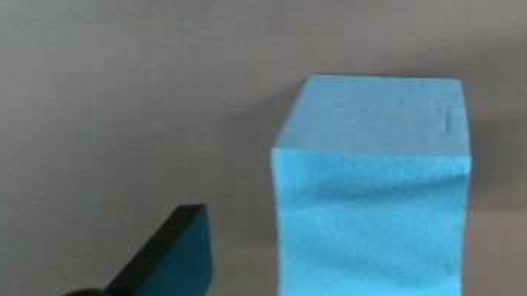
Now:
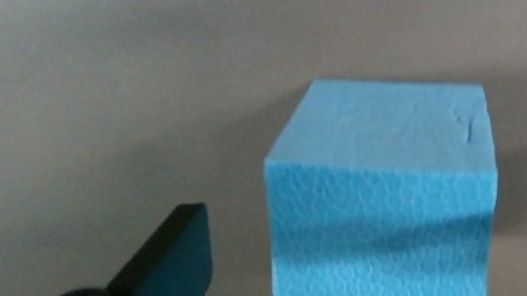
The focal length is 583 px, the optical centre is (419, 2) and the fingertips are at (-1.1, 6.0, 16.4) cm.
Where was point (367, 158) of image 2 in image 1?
[359, 145]
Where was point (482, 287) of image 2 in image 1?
[458, 253]
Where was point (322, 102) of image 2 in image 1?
[319, 96]
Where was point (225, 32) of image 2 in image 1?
[228, 29]
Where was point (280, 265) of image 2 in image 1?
[285, 237]
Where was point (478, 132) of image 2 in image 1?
[455, 122]
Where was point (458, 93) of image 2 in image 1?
[438, 86]
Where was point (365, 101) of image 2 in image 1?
[357, 94]
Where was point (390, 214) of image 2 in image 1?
[379, 193]
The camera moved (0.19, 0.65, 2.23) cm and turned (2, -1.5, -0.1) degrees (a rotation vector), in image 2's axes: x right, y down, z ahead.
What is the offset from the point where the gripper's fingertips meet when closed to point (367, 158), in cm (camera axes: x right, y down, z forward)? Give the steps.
In image 1: (359, 145)
Lens distortion: small
With the camera's turn undone = (359, 145) rotated by (-2, 1.5, 0.1) degrees = (374, 166)
Shift in y = 166 − 158 = 8 px, too small to triangulate
Estimated depth ≈ 14.5 cm
Right of the camera = (x − centre x) × depth / focal length = (367 − 419) × 14.5 / 583 = -1.3 cm
Down from the camera = (y − centre y) × depth / focal length = (158 − 2) × 14.5 / 583 = 3.9 cm
Offset = (right, down, depth) − fingertips = (-1.3, 3.9, 14.5) − (-1.1, 6.0, 16.4) = (-0.2, -2.1, -1.9) cm
Between the fingers? no
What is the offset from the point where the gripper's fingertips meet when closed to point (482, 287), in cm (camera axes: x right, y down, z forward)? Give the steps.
In image 1: (458, 253)
Lens distortion: small
With the camera's turn undone = (458, 253) rotated by (-2, 1.5, 0.1) degrees = (474, 278)
Shift in y = 278 − 287 = -9 px, too small to triangulate
Estimated depth ≈ 14.4 cm
Right of the camera = (x − centre x) × depth / focal length = (482 − 419) × 14.4 / 583 = 1.6 cm
Down from the camera = (y − centre y) × depth / focal length = (287 − 2) × 14.4 / 583 = 7.0 cm
Offset = (right, down, depth) − fingertips = (1.6, 7.0, 14.4) − (-1.1, 6.0, 16.4) = (2.7, 1.0, -2.0) cm
Between the fingers? maybe
